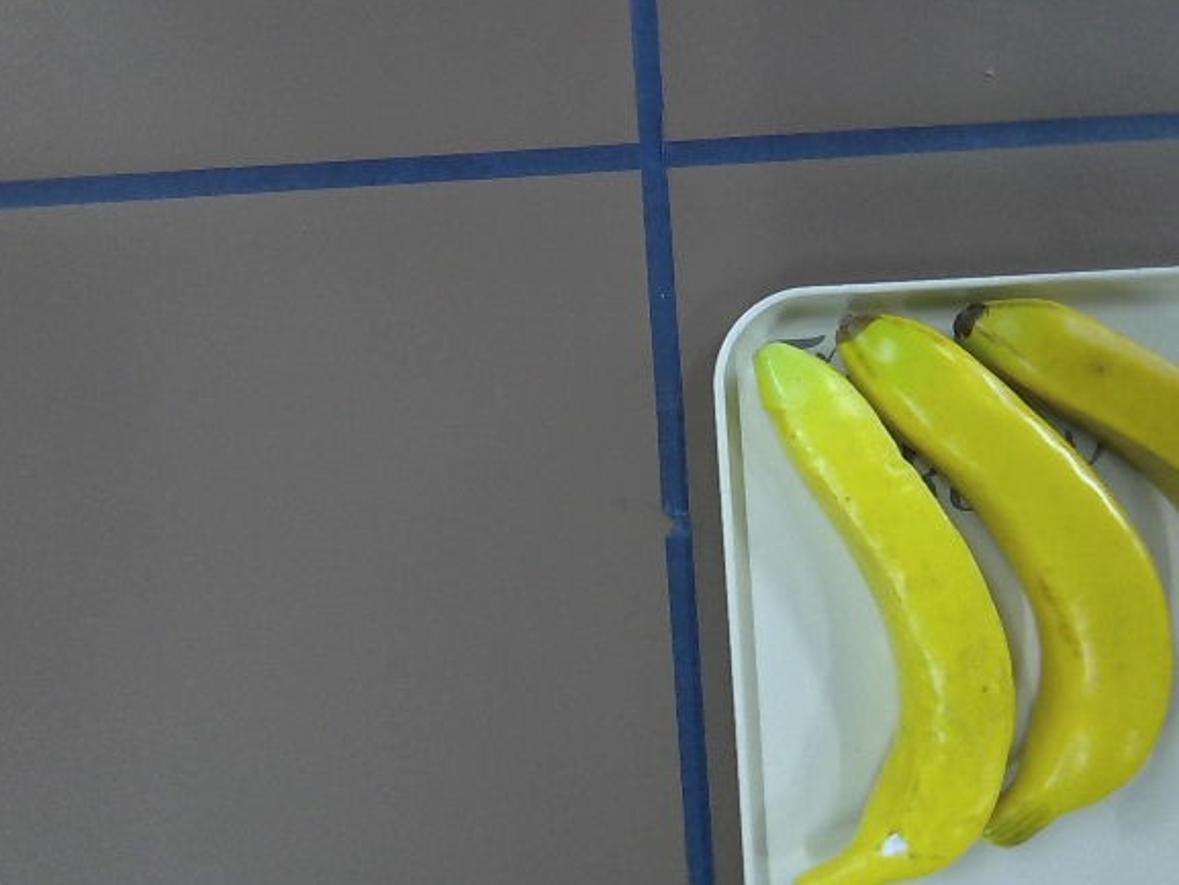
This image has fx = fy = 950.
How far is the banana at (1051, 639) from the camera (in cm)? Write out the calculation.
Physical span: about 15.8 cm
Endpoints: (965, 352), (1100, 798)
Span in the image = sqrt((1100 - 965)^2 + (798 - 352)^2) = 466 px
Distance from the camera = focal length * physical span / span in the image = 950 * 15.8 / 466 = 32.2 cm
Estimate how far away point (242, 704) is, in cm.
35.3
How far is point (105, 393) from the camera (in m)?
0.355
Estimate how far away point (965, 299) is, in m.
0.350
